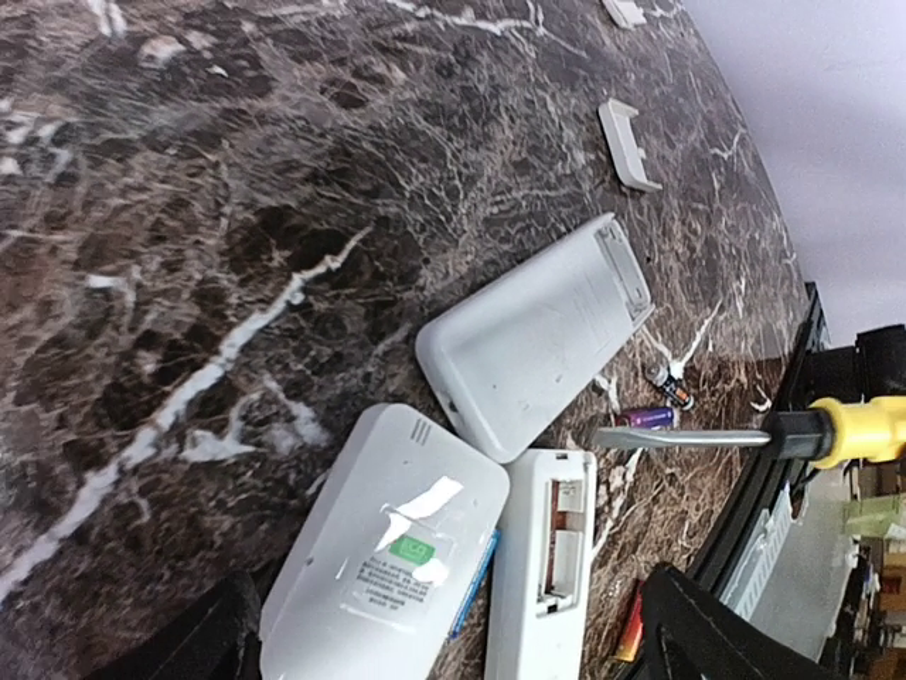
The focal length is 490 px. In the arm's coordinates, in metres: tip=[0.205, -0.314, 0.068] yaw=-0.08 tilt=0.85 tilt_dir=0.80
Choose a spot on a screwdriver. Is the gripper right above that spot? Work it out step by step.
Screwdriver: pixel (831, 432)
Going straight down, the gripper lands at: (368, 562)
Error right in the image: about 0.079 m
Error up in the image: about 0.028 m
Image right, in the arm's axes = (cos(yaw), sin(yaw)) = (cos(-0.08), sin(-0.08)) = (0.997, -0.080)
Image up, in the arm's axes = (-sin(yaw), cos(yaw)) = (0.080, 0.997)
Move = error right * image right + error up * image up = 0.079 * (0.997, -0.080) + 0.028 * (0.080, 0.997) = (0.081, 0.022) m
Goal = tip + move = (0.205, -0.314) + (0.081, 0.022) = (0.286, -0.292) m
Distance to move = sqrt(0.081^2 + 0.022^2) = 0.084 m
Lined up (within 0.02 m)? 0.084 >= 0.02, so no
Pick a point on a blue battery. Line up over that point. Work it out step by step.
Blue battery: pixel (666, 417)
Going straight down, the gripper lands at: (368, 562)
Error right in the image: about 0.167 m
Error up in the image: about 0.040 m
Image right, in the arm's axes = (cos(yaw), sin(yaw)) = (cos(-0.08), sin(-0.08)) = (0.997, -0.080)
Image up, in the arm's axes = (-sin(yaw), cos(yaw)) = (0.080, 0.997)
Move = error right * image right + error up * image up = 0.167 * (0.997, -0.080) + 0.040 * (0.080, 0.997) = (0.170, 0.027) m
Goal = tip + move = (0.205, -0.314) + (0.170, 0.027) = (0.375, -0.287) m
Distance to move = sqrt(0.170^2 + 0.027^2) = 0.172 m
Lined up before moving (within 0.02 m)? 0.172 >= 0.02, so no
